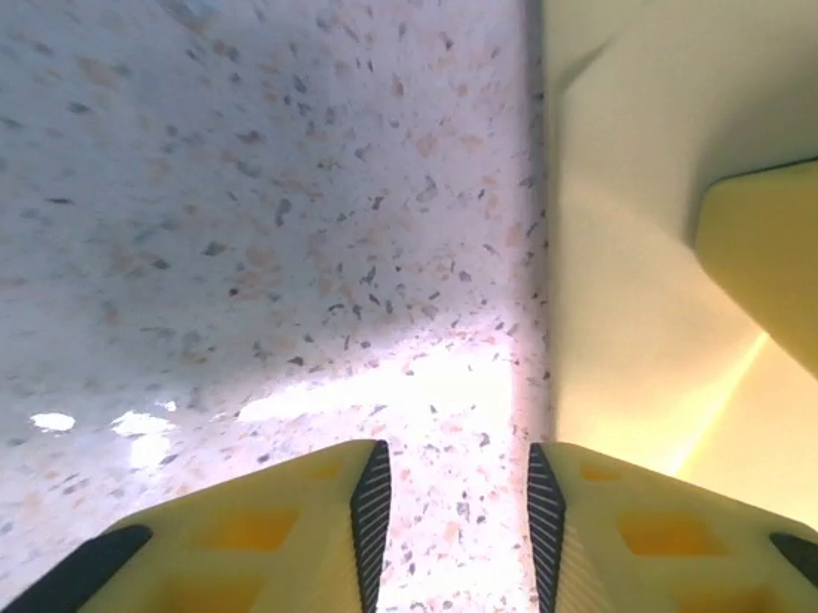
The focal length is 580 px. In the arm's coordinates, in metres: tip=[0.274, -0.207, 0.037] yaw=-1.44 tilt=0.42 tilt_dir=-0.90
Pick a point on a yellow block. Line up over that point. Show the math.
Yellow block: pixel (729, 57)
Where the gripper would land: (407, 384)
Offset right in the image ≈ 0.049 m
Offset up in the image ≈ 0.064 m
Image right, in the arm's axes = (cos(yaw), sin(yaw)) = (cos(-1.44), sin(-1.44)) = (0.130, -0.991)
Image up, in the arm's axes = (-sin(yaw), cos(yaw)) = (0.991, 0.130)
Move = offset right × image right + offset up × image up = 0.049 × (0.130, -0.991) + 0.064 × (0.991, 0.130) = (0.070, -0.040) m
New position = tip + move = (0.274, -0.207) + (0.070, -0.040) = (0.344, -0.247) m
Length of the move = √(0.070² + (-0.040)²) = 0.081 m
Already lined up (within 0.02 m)? 0.081 ≥ 0.02, so no
